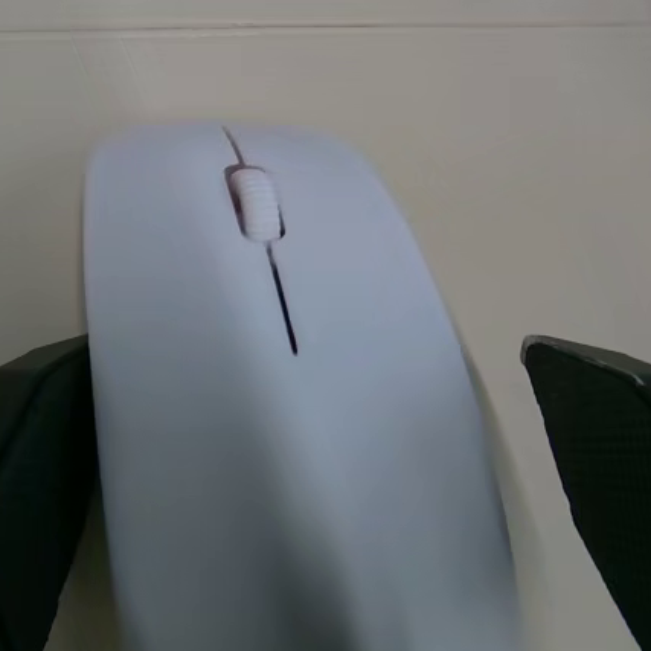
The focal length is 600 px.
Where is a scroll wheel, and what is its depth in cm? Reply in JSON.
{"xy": [253, 189], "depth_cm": 9.6}
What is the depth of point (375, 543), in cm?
7.1
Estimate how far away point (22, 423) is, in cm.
6.7
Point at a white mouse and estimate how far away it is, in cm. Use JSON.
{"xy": [304, 509], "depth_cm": 6.9}
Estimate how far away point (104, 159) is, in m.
0.101
